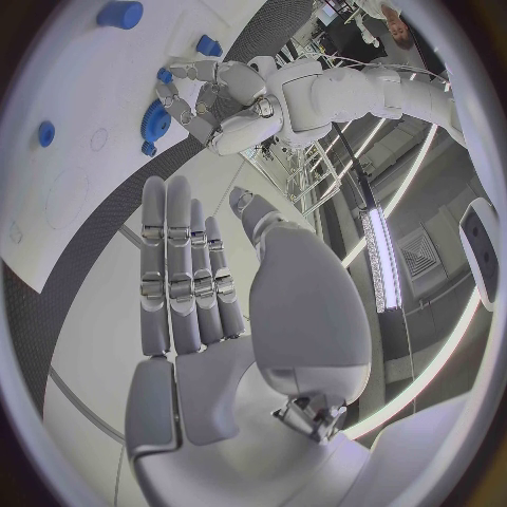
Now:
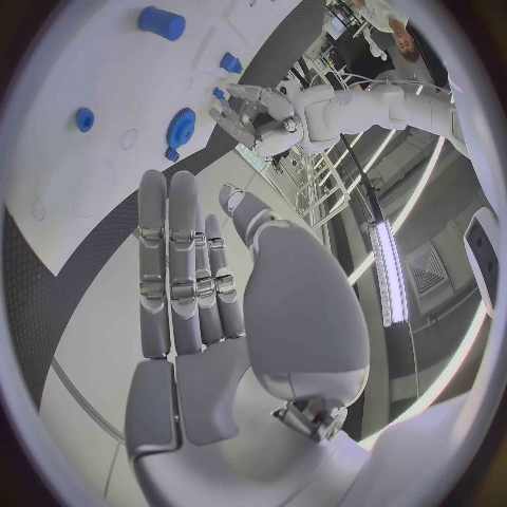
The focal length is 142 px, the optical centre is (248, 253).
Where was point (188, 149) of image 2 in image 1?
[167, 141]
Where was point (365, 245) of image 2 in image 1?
[357, 230]
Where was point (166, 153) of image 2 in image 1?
[142, 148]
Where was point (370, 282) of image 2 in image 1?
[362, 267]
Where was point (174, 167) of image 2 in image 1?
[155, 162]
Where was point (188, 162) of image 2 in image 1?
[169, 154]
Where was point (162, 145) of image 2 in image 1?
[137, 140]
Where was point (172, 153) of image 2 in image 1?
[149, 148]
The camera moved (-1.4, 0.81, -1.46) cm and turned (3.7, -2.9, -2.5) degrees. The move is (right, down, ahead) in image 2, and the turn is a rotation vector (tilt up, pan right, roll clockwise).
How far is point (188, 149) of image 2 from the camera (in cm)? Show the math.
Match in image 1: (167, 141)
Lens distortion: too large to triangulate
Depth ≈ 28.2 cm
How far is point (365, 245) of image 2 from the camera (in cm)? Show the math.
Match in image 1: (357, 230)
Lens distortion: too large to triangulate
Depth ≈ 169.8 cm
